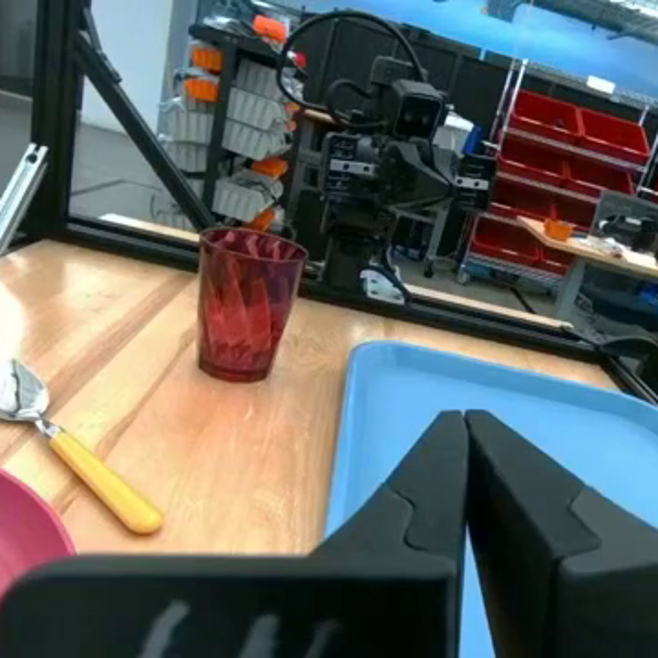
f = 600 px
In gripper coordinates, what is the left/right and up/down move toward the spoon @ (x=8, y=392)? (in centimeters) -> You'd move 26 centimeters to the left and 11 centimeters down.
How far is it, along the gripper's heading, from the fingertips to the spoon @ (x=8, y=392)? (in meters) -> Close to 0.24 meters.
